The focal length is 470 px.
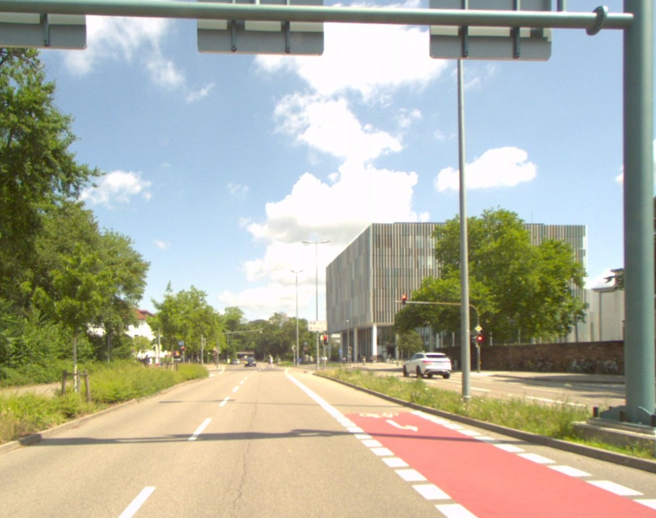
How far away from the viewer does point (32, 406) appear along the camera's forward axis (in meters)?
9.03

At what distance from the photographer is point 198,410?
517 inches

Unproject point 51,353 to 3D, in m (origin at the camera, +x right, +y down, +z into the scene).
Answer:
(-14.73, 4.78, 22.60)

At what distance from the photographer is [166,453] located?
7.28 m

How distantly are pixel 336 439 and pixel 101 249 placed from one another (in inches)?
1121

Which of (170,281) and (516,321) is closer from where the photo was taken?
(170,281)

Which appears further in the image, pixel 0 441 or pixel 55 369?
pixel 55 369

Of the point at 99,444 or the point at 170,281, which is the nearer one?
the point at 99,444

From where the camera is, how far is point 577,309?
49.0m

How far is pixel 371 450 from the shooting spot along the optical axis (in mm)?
7598

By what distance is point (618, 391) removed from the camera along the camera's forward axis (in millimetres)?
23177

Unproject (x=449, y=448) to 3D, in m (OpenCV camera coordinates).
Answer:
(1.97, 3.14, 7.75)

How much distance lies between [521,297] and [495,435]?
39.3 meters

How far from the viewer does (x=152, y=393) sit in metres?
16.6

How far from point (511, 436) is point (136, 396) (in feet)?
39.6

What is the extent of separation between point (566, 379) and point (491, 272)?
1873 centimetres

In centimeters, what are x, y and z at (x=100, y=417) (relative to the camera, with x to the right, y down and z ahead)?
(-604, 407, 1112)

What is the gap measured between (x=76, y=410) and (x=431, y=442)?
27.1ft

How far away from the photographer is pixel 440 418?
10582 mm

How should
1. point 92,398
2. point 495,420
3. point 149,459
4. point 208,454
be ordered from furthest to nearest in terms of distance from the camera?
point 92,398, point 495,420, point 208,454, point 149,459

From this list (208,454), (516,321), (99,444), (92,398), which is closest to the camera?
(208,454)

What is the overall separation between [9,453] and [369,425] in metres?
7.14

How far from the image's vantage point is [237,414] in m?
12.1
